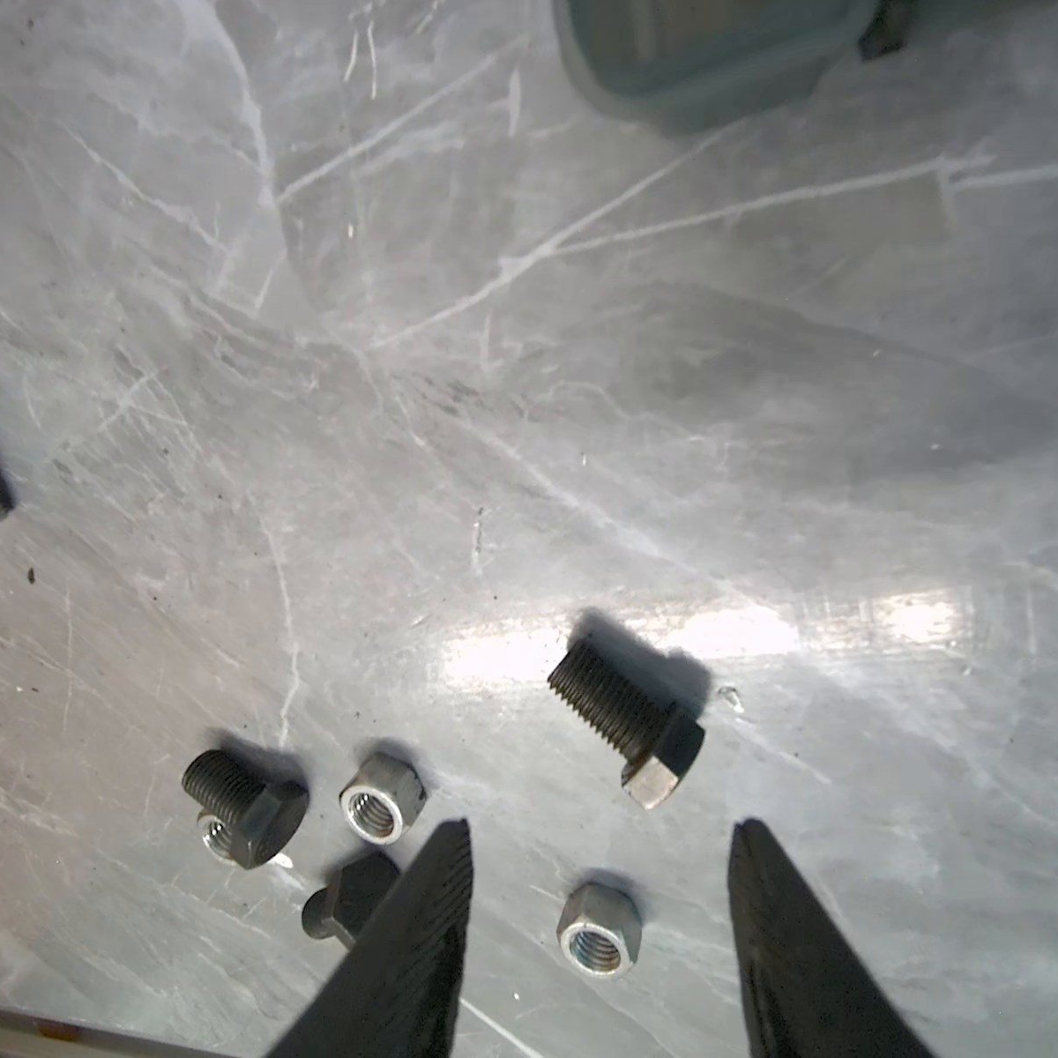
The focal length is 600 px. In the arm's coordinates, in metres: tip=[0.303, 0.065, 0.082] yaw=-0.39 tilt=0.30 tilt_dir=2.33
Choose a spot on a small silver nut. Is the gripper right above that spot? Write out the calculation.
Small silver nut: pixel (598, 931)
Going straight down, the gripper lands at: (665, 626)
Gap right in the picture ≈ -0.016 m
Gap up in the picture ≈ -0.098 m
Picture right, in the arm's axes = (cos(yaw), sin(yaw)) = (cos(-0.39), sin(-0.39)) = (0.925, -0.380)
Picture up, in the arm's axes = (-sin(yaw), cos(yaw)) = (0.380, 0.925)
Move = gap right × picture right + gap up × picture up = -0.016 × (0.925, -0.380) + (-0.098) × (0.380, 0.925) = (-0.052, -0.085) m
New position = tip + move = (0.303, 0.065) + (-0.052, -0.085) = (0.251, -0.020) m
Distance to move = √((-0.052)² + (-0.085)²) = 0.100 m
Lined up (within 0.02 m)? 0.100 ≥ 0.02, so no
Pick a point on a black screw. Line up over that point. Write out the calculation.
Black screw: pixel (657, 736)
Going straight down, the gripper lands at: (665, 626)
Gap right in the picture ≈ 0.001 m
Gap up in the picture ≈ -0.019 m
Picture right, in the arm's axes = (cos(yaw), sin(yaw)) = (cos(-0.39), sin(-0.39)) = (0.925, -0.380)
Picture up, in the arm's axes = (-sin(yaw), cos(yaw)) = (0.380, 0.925)
Move = gap right × picture right + gap up × picture up = 0.001 × (0.925, -0.380) + (-0.019) × (0.380, 0.925) = (-0.006, -0.018) m
New position = tip + move = (0.303, 0.065) + (-0.006, -0.018) = (0.297, 0.047) m
Distance to move = √((-0.006)² + (-0.018)²) = 0.019 m
Already lined up (within 0.02 m)? 0.019 < 0.02, so yes
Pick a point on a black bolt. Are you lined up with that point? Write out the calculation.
Black bolt: pixel (257, 806)
Going straight down, the gripper lands at: (665, 626)
Gap right in the picture ≈ -0.134 m
Gap up in the picture ≈ -0.076 m
Picture right, in the arm's axes = (cos(yaw), sin(yaw)) = (cos(-0.39), sin(-0.39)) = (0.925, -0.380)
Picture up, in the arm's axes = (-sin(yaw), cos(yaw)) = (0.380, 0.925)
Move = gap right × picture right + gap up × picture up = -0.134 × (0.925, -0.380) + (-0.076) × (0.380, 0.925) = (-0.153, -0.019) m
New position = tip + move = (0.303, 0.065) + (-0.153, -0.019) = (0.150, 0.046) m
Distance to move = √((-0.153)² + (-0.019)²) = 0.154 m
Lined up (within 0.02 m)? 0.154 ≥ 0.02, so no
